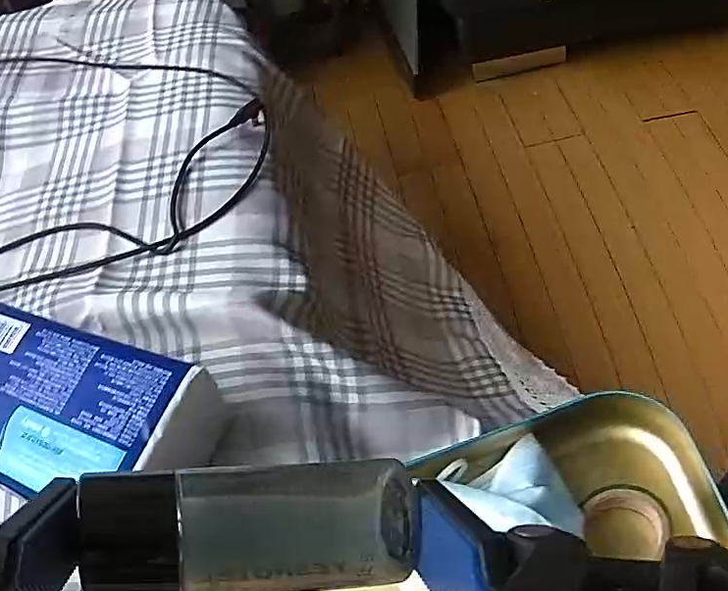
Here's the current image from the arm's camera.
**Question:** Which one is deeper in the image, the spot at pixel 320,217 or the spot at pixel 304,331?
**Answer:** The spot at pixel 320,217, I'd say.

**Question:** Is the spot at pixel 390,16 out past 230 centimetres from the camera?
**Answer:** No

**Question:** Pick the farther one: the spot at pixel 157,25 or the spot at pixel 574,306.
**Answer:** The spot at pixel 574,306 is the farther one.

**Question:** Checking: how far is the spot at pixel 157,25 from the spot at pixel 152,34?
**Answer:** approx 1.5 centimetres

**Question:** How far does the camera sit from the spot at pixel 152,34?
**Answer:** Somewhere near 64.7 centimetres.

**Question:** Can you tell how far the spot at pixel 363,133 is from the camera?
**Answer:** The spot at pixel 363,133 sits about 109.3 centimetres away.

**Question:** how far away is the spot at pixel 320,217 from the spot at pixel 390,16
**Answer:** They're about 68.2 centimetres apart.

